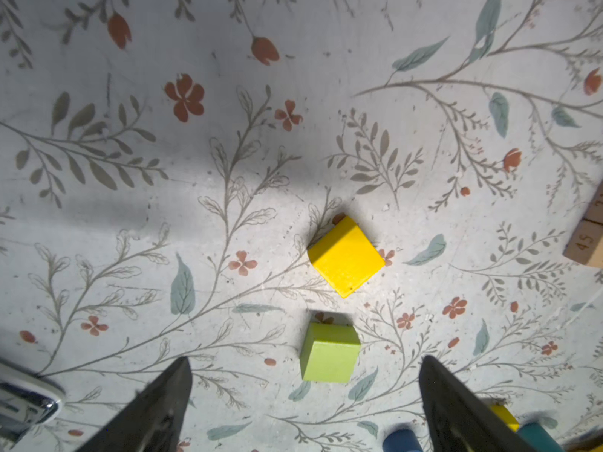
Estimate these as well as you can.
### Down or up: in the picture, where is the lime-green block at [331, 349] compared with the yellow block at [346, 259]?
down

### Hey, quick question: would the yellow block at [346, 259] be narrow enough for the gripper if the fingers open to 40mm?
yes

